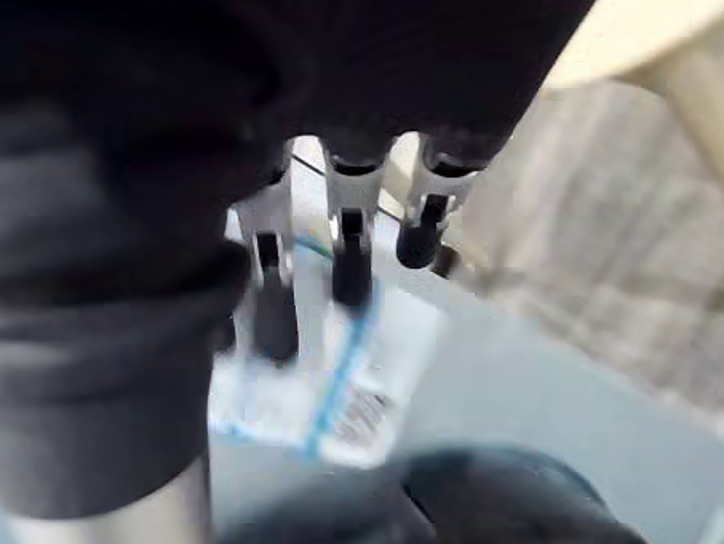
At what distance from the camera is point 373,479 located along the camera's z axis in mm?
230

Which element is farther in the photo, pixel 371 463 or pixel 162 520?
pixel 371 463

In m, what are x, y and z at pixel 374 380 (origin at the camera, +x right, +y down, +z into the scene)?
(0.006, 0.049, 0.218)

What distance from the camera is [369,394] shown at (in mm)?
218

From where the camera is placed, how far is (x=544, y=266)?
78.9 centimetres

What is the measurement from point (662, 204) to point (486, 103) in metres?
0.758

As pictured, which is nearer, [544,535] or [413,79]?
[413,79]

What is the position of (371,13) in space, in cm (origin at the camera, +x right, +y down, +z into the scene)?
(0.1, -2.8, 5.6)

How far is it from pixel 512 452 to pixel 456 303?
119 mm

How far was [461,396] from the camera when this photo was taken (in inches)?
10.18

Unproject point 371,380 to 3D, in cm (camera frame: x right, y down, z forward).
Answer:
(0.4, 4.9, 21.6)

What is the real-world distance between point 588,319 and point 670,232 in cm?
15.5

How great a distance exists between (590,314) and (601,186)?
0.626ft

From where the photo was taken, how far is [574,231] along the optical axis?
0.776 m

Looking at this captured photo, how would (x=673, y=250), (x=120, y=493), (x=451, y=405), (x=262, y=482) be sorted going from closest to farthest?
(x=120, y=493) → (x=262, y=482) → (x=451, y=405) → (x=673, y=250)

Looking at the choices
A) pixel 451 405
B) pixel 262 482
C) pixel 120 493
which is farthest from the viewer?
pixel 451 405

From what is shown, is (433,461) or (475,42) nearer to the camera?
(475,42)

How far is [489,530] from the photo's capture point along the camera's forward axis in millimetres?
226

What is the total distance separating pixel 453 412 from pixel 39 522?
0.224m

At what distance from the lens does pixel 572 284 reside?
765 millimetres

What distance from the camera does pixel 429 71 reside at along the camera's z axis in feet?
0.225

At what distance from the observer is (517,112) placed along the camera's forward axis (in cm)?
8.5

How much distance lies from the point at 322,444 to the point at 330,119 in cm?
17.1
